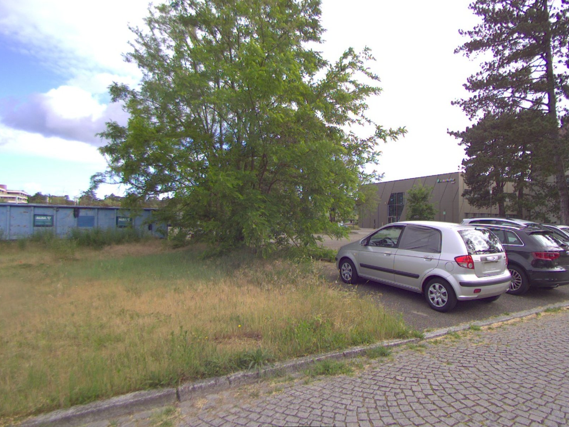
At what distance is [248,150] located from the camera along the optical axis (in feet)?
32.1

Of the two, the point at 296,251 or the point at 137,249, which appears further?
the point at 137,249

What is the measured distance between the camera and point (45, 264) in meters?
9.89

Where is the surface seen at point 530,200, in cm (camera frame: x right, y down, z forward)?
(3040, -158, 4136)

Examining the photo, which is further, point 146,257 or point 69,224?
point 69,224

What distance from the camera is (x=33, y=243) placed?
1394cm

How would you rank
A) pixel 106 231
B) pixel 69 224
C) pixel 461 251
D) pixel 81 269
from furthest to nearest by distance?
1. pixel 69 224
2. pixel 106 231
3. pixel 81 269
4. pixel 461 251

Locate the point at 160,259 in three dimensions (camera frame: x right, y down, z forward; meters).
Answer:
(-3.37, 1.21, 9.78)

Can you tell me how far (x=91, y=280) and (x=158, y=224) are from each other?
24.0ft

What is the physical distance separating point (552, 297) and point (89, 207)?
1698cm

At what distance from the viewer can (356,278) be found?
27.3ft

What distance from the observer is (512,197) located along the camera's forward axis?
42.0 metres

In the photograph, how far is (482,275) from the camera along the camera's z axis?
5.71 meters

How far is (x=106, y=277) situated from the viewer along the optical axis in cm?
807

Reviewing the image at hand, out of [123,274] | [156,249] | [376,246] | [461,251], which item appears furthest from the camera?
[156,249]

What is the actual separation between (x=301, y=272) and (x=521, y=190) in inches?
1866

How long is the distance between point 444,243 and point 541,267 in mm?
2657

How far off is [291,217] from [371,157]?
4.07 m

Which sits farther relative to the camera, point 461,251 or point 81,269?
point 81,269

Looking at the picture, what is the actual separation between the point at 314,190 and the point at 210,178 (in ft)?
8.57

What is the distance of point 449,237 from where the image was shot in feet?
19.2

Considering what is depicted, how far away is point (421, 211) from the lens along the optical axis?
50282mm

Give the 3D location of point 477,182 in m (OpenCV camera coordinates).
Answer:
(26.92, -4.16, 47.27)
